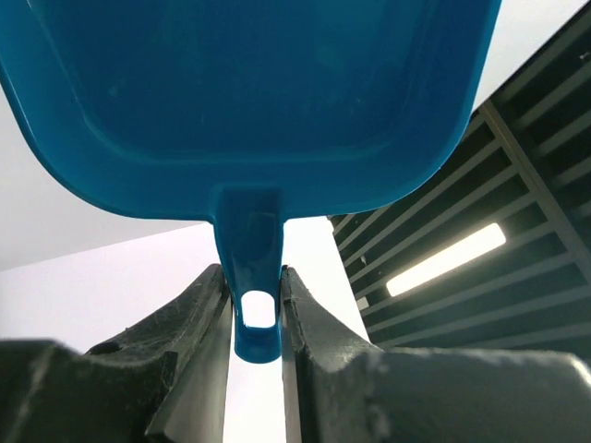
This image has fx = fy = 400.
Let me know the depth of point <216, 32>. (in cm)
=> Somewhere near 10 cm.
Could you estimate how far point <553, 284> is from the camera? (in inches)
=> Its depth is about 102 in.
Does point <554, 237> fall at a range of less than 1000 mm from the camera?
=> No.
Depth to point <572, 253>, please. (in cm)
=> Somewhere near 245 cm.
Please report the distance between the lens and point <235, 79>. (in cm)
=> 11 cm or so.
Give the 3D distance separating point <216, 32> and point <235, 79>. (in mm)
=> I get 13 mm.
